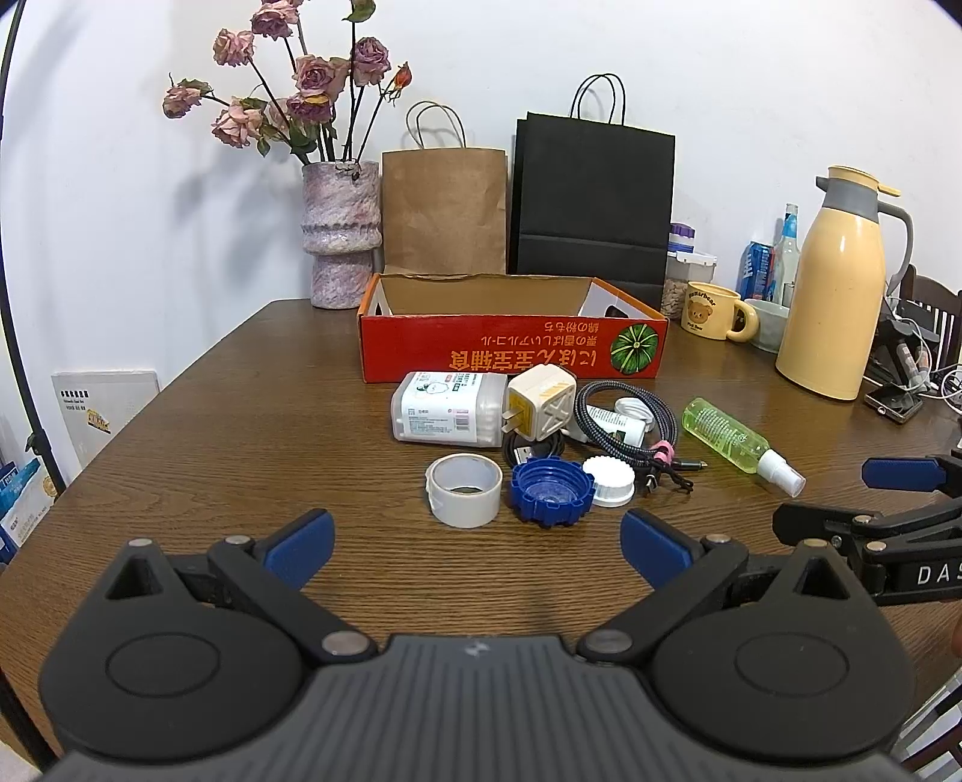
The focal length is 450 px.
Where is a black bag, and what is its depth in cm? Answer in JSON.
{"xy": [591, 204], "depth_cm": 64.6}
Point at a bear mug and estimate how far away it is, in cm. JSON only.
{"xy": [711, 310], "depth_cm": 64.5}
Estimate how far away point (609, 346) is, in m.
0.463
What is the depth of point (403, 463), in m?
0.327
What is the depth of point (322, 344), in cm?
55.1
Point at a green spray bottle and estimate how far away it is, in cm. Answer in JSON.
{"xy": [736, 444], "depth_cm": 32.2}
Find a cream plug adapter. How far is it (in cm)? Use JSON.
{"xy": [538, 405], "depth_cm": 30.3}
